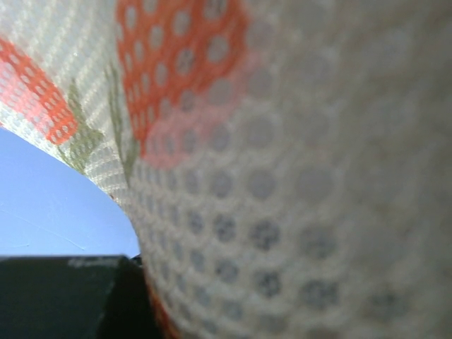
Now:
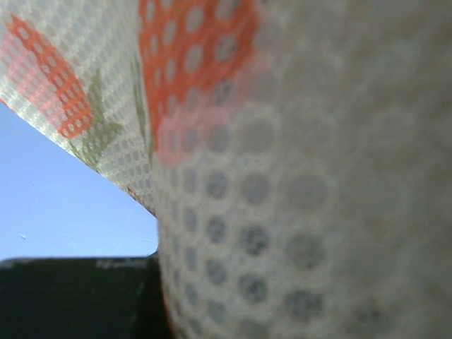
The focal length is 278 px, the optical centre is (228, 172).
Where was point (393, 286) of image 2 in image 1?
on the gripper
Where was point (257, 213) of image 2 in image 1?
moved
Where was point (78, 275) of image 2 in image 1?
on the gripper
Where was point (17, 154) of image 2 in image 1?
out of view
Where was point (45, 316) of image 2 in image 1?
on the gripper
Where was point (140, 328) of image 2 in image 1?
on the gripper
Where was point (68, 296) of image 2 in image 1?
on the gripper
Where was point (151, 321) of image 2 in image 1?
on the gripper
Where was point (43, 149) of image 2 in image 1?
out of view
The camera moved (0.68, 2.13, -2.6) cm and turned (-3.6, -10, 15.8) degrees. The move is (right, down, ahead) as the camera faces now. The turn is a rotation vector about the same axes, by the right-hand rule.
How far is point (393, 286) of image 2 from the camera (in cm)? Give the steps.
Match in image 1: it moves with the camera, so can't triangulate
Depth ≈ 3.2 cm
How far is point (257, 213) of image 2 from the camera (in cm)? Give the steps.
Match in image 1: it moved, so can't triangulate
Depth ≈ 4.4 cm
